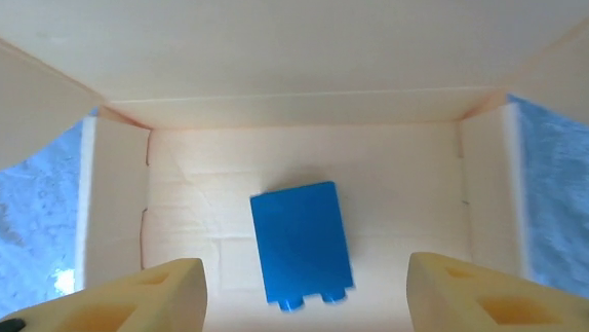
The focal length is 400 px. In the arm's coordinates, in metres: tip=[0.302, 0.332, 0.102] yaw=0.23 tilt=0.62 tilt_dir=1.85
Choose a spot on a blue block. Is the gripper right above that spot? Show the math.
Blue block: at (301, 244)
Spot straight below the gripper: (311, 247)
Offset right in the picture ~ -0.003 m
Offset up in the picture ~ 0.001 m
Picture right, in the arm's axes = (cos(yaw), sin(yaw)) = (cos(0.23), sin(0.23)) = (0.974, 0.228)
Picture up, in the arm's axes = (-sin(yaw), cos(yaw)) = (-0.228, 0.974)
Move = offset right * picture right + offset up * picture up = -0.003 * (0.974, 0.228) + 0.001 * (-0.228, 0.974) = (-0.003, 0.000) m
Goal = tip + move = (0.302, 0.332) + (-0.003, 0.000) = (0.299, 0.332) m
Length of the move = sqrt((-0.003)**2 + 0.000**2) = 0.003 m
Lined up (within 0.02 m)? 0.003 < 0.02, so yes
